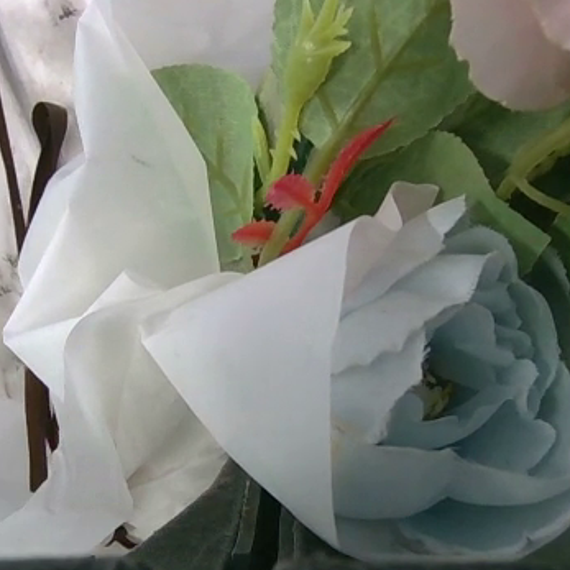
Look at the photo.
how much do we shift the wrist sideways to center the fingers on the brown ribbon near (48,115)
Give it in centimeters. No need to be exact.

Laterally, the brown ribbon near (48,115) lies away from the gripper tips by 7 cm to the left.

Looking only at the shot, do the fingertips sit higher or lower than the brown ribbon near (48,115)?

The fingertips are lower in the shot.

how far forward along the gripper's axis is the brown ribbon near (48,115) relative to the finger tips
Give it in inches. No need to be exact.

Looking down the gripper's axis, the fingertips are behind the brown ribbon near (48,115) by 4 in.

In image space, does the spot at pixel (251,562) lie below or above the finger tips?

In the image, the spot at pixel (251,562) is below the finger tips.

